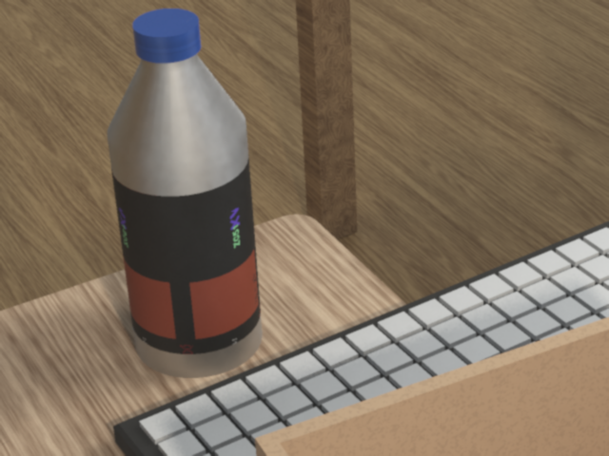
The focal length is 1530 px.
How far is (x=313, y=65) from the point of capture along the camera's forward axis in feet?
6.943

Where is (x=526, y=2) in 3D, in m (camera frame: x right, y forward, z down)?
(0.428, 2.953, -0.435)

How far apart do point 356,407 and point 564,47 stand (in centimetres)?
231.1

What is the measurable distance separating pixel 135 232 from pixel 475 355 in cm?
17.4

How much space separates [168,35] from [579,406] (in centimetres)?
24.3

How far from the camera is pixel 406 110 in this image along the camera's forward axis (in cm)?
261.4

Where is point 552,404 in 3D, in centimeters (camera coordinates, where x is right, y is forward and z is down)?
(9.6, 59.1, 6.8)

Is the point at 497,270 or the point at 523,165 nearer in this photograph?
the point at 497,270

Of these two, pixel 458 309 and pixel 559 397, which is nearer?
pixel 559 397

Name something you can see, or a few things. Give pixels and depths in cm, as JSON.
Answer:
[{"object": "bottle", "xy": [185, 206], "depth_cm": 70.8}]

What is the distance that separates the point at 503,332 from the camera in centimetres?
75.4

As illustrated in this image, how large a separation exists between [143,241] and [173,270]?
0.78 inches

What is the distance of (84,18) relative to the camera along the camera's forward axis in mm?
2984

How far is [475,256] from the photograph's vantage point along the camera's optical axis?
2.236m

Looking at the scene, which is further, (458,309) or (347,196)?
(347,196)

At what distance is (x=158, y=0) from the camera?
3039 mm

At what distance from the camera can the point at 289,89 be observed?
8.850 ft

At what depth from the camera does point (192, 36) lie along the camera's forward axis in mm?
687
